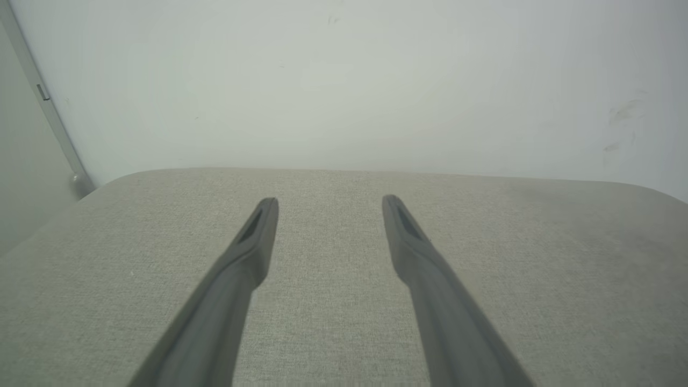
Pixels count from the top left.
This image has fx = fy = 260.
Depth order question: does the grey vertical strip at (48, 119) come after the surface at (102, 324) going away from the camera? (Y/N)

Y.

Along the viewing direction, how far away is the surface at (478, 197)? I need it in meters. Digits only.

0.419

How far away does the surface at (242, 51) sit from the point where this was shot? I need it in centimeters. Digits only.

55.0

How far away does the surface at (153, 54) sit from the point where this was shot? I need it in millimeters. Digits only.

550

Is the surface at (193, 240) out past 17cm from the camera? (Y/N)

Y.

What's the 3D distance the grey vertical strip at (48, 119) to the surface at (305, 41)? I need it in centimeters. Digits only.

65.2

